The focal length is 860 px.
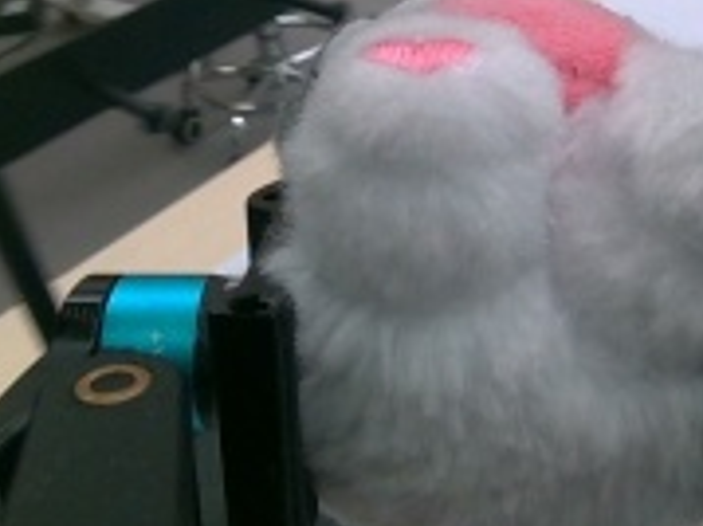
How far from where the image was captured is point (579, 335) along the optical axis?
76 millimetres

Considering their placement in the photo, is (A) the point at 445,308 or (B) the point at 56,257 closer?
(A) the point at 445,308

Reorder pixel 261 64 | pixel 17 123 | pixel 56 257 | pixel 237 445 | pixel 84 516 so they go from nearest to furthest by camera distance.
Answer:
pixel 84 516 → pixel 237 445 → pixel 17 123 → pixel 56 257 → pixel 261 64

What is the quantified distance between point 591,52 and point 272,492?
5.3cm

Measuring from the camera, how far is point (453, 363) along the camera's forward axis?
0.249 feet

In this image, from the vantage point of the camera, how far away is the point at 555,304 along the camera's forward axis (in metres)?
0.076

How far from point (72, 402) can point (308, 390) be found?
2.1cm

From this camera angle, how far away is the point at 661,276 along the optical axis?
0.074 meters

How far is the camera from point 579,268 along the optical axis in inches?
2.95

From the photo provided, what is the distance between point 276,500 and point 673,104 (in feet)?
0.173

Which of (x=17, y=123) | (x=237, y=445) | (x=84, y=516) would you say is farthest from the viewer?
(x=17, y=123)

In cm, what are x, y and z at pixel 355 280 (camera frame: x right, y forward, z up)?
(0.0, 7.7, -0.1)

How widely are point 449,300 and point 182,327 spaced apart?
2.7 centimetres

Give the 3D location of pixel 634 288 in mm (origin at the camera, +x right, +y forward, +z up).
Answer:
(25, 74, -2)

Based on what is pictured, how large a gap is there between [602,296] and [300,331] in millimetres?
28

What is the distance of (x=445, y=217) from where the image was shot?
0.073 metres

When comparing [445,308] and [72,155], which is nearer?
[445,308]

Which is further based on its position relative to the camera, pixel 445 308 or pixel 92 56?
pixel 92 56

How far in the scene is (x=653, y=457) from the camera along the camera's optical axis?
0.078 metres

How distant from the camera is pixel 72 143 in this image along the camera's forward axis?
5.668ft

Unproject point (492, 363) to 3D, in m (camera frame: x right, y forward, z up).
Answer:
(0.013, 0.075, -0.009)

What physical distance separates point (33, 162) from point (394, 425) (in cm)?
174.0

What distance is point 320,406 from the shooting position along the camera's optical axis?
3.21 inches
